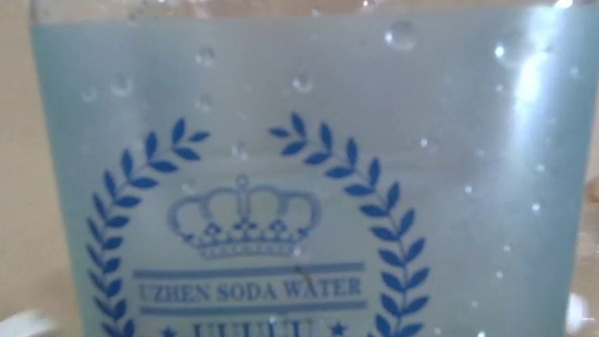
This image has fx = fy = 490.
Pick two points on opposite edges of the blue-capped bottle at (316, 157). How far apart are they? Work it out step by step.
Physical span ≈ 6.3 cm
Endpoints: (54, 157), (585, 157)
Apparent span = 585 - 54 = 531 px
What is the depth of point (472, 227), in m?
0.055
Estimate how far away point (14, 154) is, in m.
0.376
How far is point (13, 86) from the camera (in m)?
0.413
